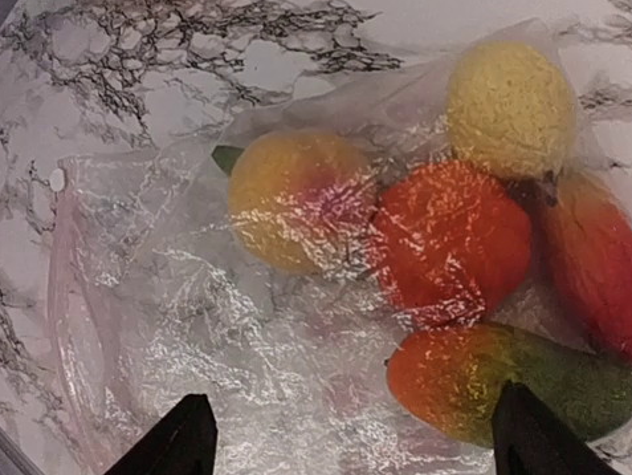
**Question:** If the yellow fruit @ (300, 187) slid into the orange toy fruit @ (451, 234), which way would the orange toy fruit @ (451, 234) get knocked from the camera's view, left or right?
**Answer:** right

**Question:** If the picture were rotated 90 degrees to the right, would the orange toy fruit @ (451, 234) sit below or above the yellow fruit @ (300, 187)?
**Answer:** below

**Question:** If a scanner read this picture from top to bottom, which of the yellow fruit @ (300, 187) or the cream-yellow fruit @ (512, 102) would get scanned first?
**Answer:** the cream-yellow fruit

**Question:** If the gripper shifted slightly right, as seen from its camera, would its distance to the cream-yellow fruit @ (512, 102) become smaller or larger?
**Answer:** smaller

